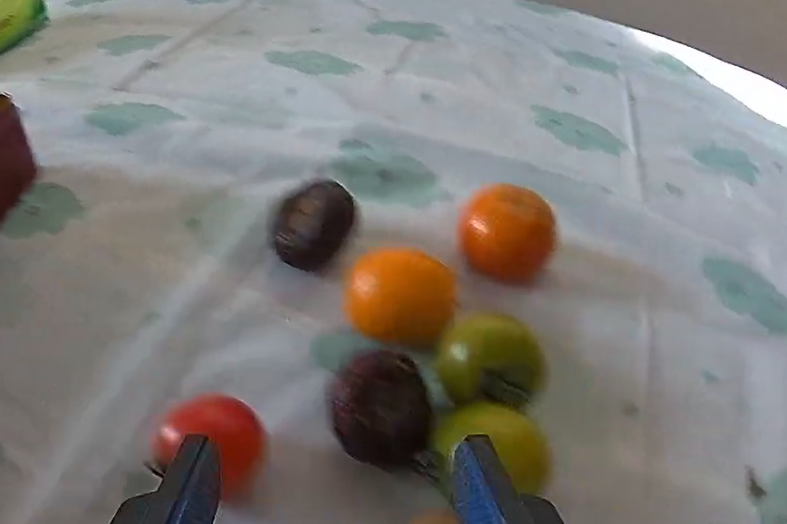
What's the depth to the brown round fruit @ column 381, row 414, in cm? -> 16.5 cm
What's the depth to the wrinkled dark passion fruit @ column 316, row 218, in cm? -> 21.5 cm
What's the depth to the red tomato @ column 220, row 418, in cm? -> 15.7 cm
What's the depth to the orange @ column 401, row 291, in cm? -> 18.9 cm
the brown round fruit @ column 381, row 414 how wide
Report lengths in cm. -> 3.1 cm
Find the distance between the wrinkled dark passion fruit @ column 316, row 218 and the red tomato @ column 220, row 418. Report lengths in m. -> 0.092 m
